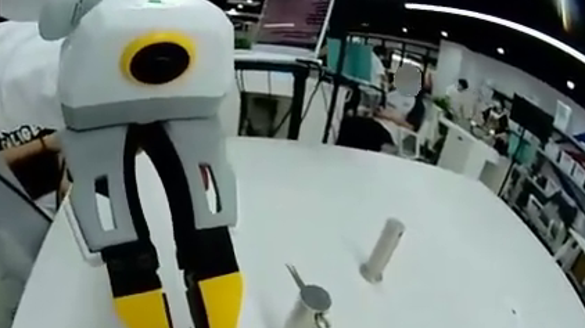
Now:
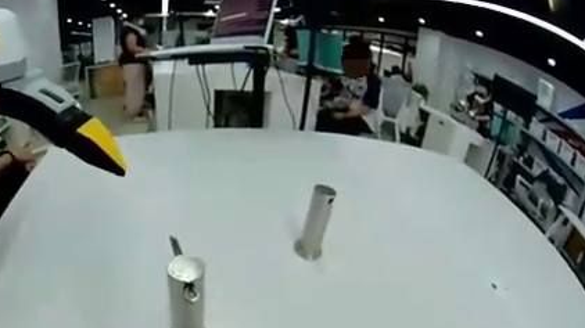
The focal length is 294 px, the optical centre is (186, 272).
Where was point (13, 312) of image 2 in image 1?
[95, 323]
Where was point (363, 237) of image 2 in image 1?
[412, 262]
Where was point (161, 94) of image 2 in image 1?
hidden
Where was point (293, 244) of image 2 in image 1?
[358, 267]
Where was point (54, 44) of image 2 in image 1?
hidden
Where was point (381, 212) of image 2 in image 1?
[423, 238]
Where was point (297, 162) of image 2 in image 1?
[346, 181]
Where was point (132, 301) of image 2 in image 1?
hidden
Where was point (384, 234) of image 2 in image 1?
[427, 260]
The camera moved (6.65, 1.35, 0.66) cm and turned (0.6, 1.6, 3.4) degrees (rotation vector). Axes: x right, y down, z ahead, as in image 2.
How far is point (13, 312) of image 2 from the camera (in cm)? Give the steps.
Match in image 1: (95, 323)
Lens distortion: too large to triangulate
Estimated depth ≈ 20.7 cm
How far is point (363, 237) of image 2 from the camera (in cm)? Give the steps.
Match in image 1: (412, 262)
Lens distortion: too large to triangulate
Estimated depth ≈ 26.9 cm
